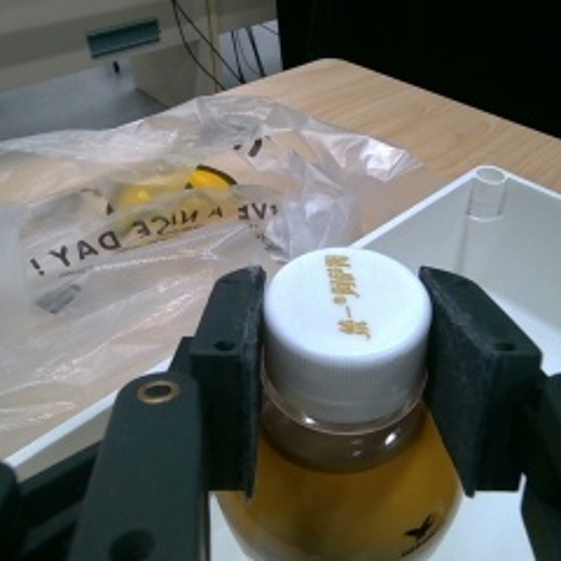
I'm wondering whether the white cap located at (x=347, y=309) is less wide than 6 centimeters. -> Yes
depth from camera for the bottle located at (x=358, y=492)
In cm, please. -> Roughly 8.1 centimeters
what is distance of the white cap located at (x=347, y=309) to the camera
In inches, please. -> Roughly 3.2 inches
